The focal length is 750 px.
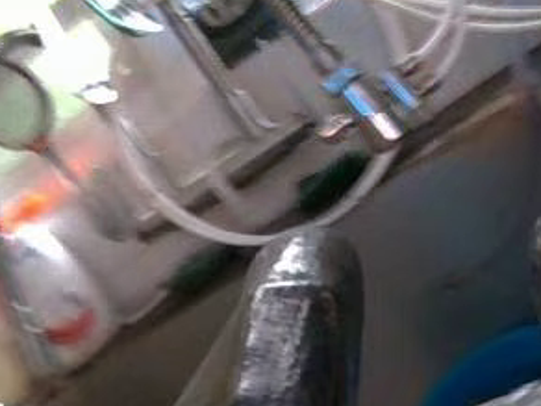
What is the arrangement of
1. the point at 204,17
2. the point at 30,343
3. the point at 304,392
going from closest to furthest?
the point at 304,392
the point at 30,343
the point at 204,17

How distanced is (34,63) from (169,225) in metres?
0.191

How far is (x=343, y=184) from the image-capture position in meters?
0.574

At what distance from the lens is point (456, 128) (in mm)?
539

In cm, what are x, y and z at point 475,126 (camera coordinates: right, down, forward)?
(15.0, -5.7, 53.1)

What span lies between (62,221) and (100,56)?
0.579 feet

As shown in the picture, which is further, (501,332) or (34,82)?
(34,82)

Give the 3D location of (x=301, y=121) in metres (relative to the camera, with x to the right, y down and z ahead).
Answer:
(0.025, -0.063, 0.581)

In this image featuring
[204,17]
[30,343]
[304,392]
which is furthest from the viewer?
[204,17]

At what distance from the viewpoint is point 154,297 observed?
691mm

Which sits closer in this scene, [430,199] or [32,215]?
[430,199]

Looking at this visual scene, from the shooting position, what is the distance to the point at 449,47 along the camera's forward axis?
39.6cm

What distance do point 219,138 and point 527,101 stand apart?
26.7cm

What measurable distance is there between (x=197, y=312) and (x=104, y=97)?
18.7 cm

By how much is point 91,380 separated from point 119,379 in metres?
0.028

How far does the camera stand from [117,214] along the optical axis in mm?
683

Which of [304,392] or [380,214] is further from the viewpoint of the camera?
[380,214]

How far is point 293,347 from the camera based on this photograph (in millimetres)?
65

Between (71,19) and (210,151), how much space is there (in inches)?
5.84

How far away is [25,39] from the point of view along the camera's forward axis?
1.942 ft

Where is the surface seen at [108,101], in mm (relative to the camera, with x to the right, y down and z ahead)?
(-125, -79, 606)

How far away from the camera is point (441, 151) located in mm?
542

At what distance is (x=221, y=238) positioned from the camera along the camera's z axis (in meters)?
0.598
